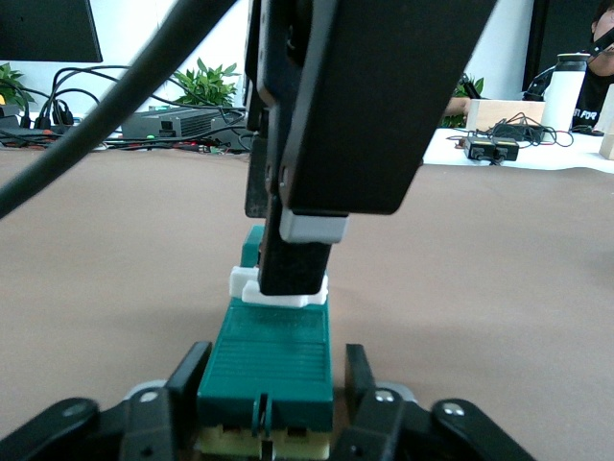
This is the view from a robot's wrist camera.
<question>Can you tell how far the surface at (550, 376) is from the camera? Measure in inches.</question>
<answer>6.7 inches</answer>
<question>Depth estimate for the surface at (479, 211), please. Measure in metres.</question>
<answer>0.391 metres</answer>
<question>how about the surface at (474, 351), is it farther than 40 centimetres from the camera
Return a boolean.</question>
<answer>False</answer>
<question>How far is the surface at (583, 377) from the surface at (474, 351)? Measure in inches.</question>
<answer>1.8 inches</answer>
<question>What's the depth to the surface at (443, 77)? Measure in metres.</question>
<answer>0.088 metres</answer>
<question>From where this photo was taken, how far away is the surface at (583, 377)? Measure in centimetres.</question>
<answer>16.9 centimetres</answer>
